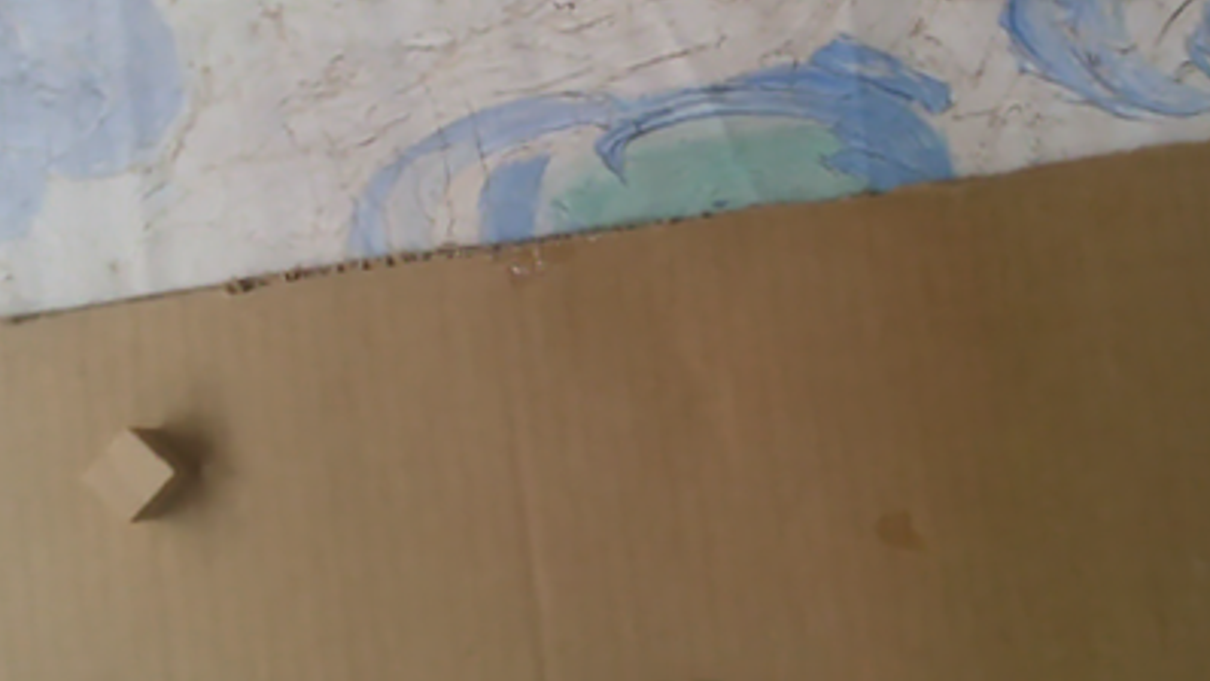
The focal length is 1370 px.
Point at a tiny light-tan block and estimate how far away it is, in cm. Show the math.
Pixel: (135, 475)
Endpoints: (104, 503), (160, 447)
Size in pixels = √((160 - 104)² + (503 - 447)²) = 79 px
Physical size ≈ 2.3 cm
Depth = focal length × physical size / size in pixels = 1370 × 2.3 / 79 = 39.9 cm
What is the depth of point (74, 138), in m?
0.43
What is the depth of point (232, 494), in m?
0.42
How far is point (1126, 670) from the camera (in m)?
0.41
